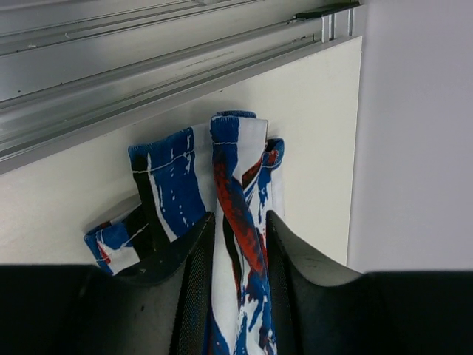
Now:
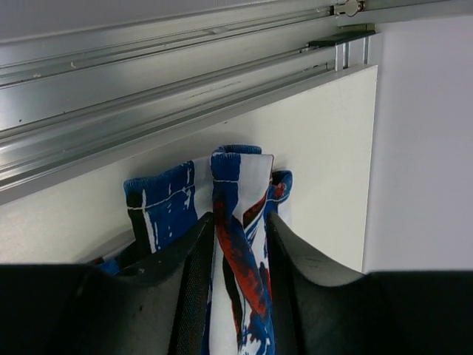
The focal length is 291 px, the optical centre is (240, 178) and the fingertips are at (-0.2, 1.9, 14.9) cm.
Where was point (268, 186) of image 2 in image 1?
[263, 149]
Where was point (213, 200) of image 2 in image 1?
[214, 162]
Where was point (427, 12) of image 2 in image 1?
out of view
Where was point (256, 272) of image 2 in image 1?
[254, 231]
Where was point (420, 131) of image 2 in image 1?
[401, 99]
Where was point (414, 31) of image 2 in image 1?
[396, 2]
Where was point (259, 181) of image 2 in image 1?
[256, 143]
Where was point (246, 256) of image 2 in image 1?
[245, 215]
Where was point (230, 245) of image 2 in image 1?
[230, 205]
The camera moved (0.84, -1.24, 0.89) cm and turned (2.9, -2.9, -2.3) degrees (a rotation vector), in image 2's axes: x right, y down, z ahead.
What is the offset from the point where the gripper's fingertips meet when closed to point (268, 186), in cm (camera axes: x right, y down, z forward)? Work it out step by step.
Match in image 1: (263, 149)
Lens distortion: small
With the camera's turn undone = (263, 149) rotated by (-2.9, 2.9, 2.3) degrees = (279, 165)
Parallax in y = 165 - 186 = -21 px
Pixels from centre = 165 - 178 = -13 px
Depth = (focal length · move down - pixels from centre · move ahead) / parallax = (291 · (-1.24) - (-13) · 0.89) / (-21) = (-360.84 - (-11.57)) / (-21) = -349.27 / (-21) = 16.6 cm
Right of the camera = (x - centre x) · depth / focal length = (268 - 240) · 16.6 / 291 = 1.6 cm
Down from the camera = (y - centre y) · depth / focal length = (186 - 178) · 16.6 / 291 = 0.5 cm
From the fingertips = (right, down, depth) - fingertips = (1.6, 0.5, 16.6) - (-0.2, 1.9, 14.9) = (1.8, -1.4, 1.7) cm
Would closing now pinch that exact spot? no
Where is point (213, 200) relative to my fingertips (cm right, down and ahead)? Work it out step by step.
Match in image 1: (214, 162)
Lens distortion: small
With the camera's turn undone = (214, 162) rotated by (-2.9, 2.9, 2.3) degrees = (229, 176)
Parallax in y = 176 - 200 = -24 px
Pixels from centre = 176 - 178 = -2 px
Depth = (focal length · move down - pixels from centre · move ahead) / parallax = (291 · (-1.24) - (-2) · 0.89) / (-24) = (-360.84 - (-1.78)) / (-24) = -359.06 / (-24) = 15.0 cm
Right of the camera = (x - centre x) · depth / focal length = (213 - 240) · 15.0 / 291 = -1.4 cm
Down from the camera = (y - centre y) · depth / focal length = (200 - 178) · 15.0 / 291 = 1.1 cm
From the fingertips = (right, down, depth) - fingertips = (-1.4, 1.1, 15.0) - (-0.2, 1.9, 14.9) = (-1.2, -0.8, 0.1) cm
Would closing now pinch that exact spot? maybe
